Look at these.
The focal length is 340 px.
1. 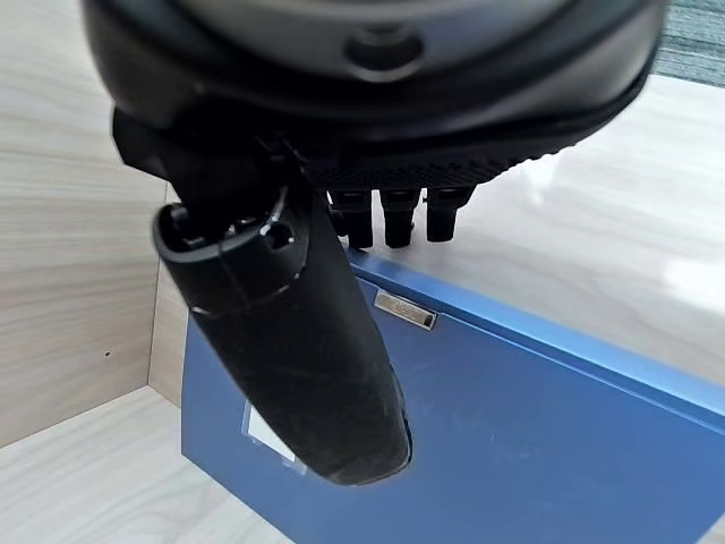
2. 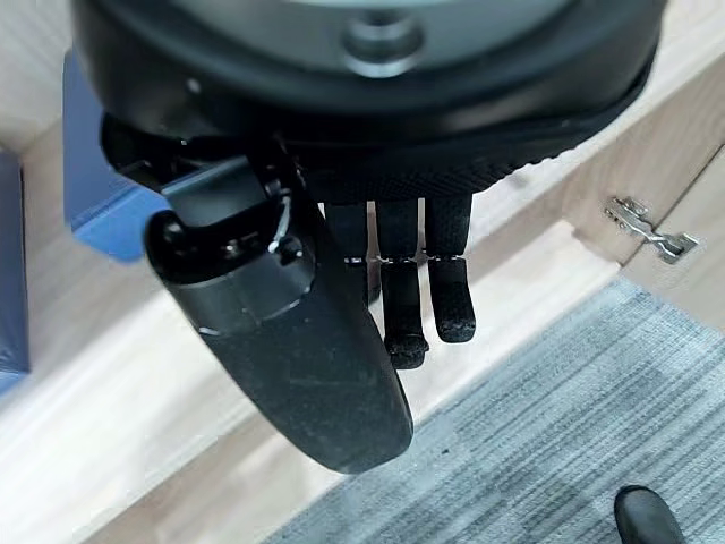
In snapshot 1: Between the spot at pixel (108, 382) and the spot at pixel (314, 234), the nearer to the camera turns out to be the spot at pixel (314, 234).
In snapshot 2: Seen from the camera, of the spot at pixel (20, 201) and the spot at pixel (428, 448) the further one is the spot at pixel (428, 448).
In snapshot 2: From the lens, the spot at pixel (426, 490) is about 55.5 centimeters away.
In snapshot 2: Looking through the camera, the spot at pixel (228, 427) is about 17.0 centimeters away.
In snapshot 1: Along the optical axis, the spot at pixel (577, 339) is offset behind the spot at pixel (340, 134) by 7.9 centimeters.
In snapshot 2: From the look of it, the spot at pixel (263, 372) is 6.6 centimeters from the camera.
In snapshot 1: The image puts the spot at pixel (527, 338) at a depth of 12.8 centimeters.
